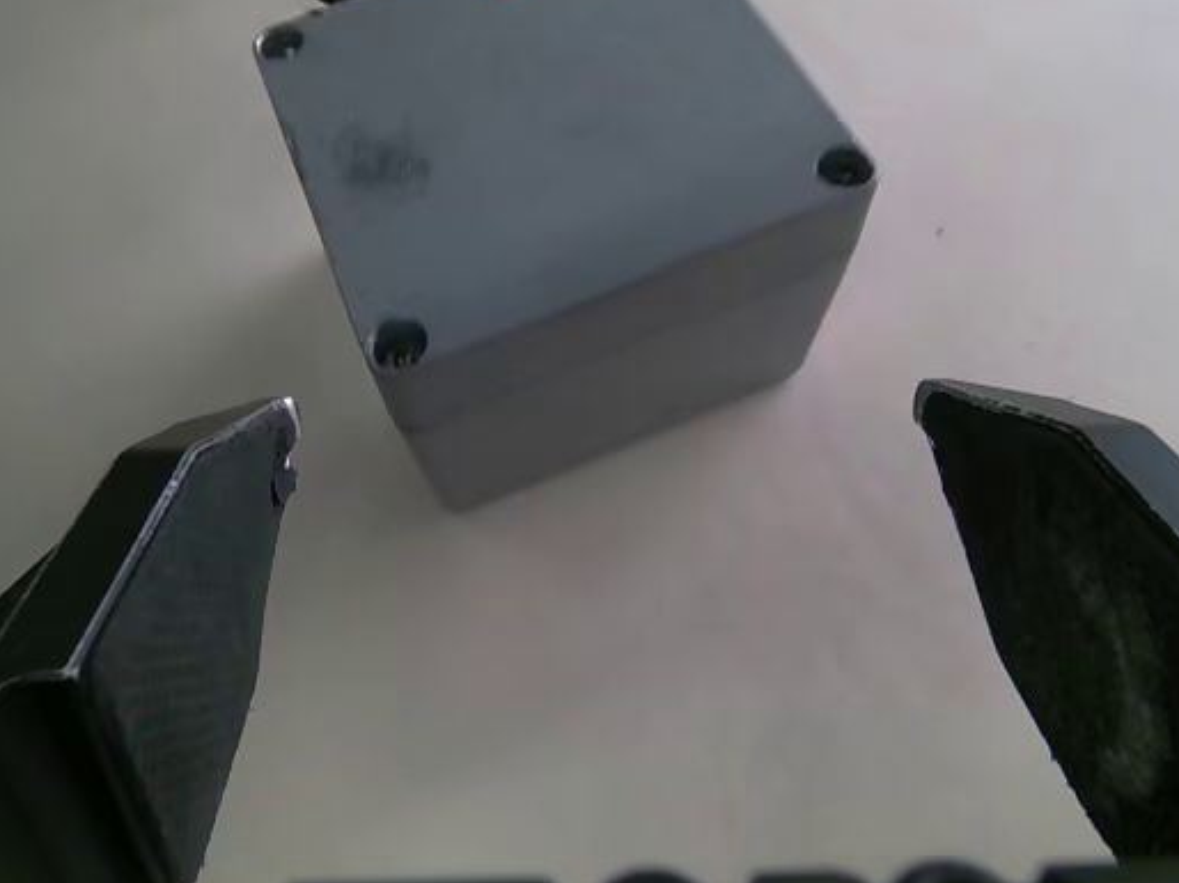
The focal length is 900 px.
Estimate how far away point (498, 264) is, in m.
0.119
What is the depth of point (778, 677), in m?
0.139
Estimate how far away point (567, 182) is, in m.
0.124
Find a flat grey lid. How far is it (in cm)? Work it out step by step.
Position in the image: (544, 136)
Opposite edges: (312, 210), (774, 37)
Span in the image = √((774 - 312)² + (210 - 37)²) = 493 px
Physical span ≈ 7.2 cm
Distance from the camera = focal length · physical span / span in the image = 900 · 7.2 / 493 = 13.1 cm
